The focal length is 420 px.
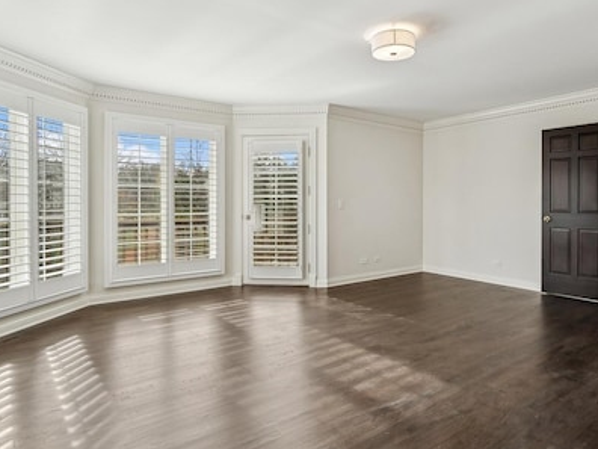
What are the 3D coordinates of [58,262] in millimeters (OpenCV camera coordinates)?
(-2438, 374, 4626)

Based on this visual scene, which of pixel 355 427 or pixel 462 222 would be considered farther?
pixel 462 222

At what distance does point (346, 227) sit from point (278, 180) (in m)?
1.19

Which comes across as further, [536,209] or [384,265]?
[384,265]

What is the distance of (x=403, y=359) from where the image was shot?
3.23m

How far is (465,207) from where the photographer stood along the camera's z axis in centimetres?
625

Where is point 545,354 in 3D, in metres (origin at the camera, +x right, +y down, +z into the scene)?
(1.97, 1.03, 3.22)

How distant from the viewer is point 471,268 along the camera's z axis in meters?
6.22

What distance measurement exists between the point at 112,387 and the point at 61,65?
313 cm

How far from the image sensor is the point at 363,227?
6268mm

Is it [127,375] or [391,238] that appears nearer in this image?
[127,375]

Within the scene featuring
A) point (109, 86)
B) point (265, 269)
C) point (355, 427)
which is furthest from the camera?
point (265, 269)

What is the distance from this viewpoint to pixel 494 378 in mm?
2830

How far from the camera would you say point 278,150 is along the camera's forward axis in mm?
5849

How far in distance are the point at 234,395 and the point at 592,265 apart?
4.37 m

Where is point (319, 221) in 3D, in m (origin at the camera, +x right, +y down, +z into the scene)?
(0.31, -0.05, 5.88)

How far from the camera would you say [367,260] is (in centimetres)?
634

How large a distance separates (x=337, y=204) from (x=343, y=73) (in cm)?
216

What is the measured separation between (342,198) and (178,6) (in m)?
3.63

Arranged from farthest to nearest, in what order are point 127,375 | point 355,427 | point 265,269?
point 265,269
point 127,375
point 355,427

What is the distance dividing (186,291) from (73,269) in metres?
1.36

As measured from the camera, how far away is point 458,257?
642 cm

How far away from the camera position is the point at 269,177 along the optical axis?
5876 mm
